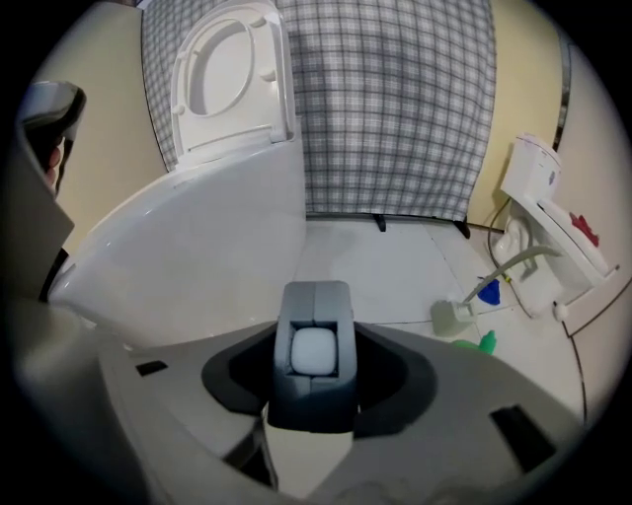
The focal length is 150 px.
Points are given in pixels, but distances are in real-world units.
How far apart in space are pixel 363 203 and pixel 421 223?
38.3 cm

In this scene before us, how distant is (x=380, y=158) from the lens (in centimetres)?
55.2

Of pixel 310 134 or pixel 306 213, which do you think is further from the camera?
pixel 306 213

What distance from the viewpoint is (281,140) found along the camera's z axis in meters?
0.297

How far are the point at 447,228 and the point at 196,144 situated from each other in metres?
1.232

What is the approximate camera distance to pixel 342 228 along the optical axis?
2.461ft

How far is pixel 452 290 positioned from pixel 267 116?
84.1 cm

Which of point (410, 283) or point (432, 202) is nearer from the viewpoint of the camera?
point (410, 283)

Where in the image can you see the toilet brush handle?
(511, 263)

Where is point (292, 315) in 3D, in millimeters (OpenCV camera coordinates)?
(-15, 37, 80)

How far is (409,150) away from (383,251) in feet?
1.504

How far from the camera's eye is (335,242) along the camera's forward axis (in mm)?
684

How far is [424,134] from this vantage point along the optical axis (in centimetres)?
44.5

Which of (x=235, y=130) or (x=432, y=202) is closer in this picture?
(x=235, y=130)

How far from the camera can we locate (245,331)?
71mm

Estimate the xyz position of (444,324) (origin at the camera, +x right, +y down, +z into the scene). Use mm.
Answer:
(432, 257, 385)

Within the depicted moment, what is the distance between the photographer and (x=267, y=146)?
0.286 meters

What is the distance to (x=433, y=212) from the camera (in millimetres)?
689
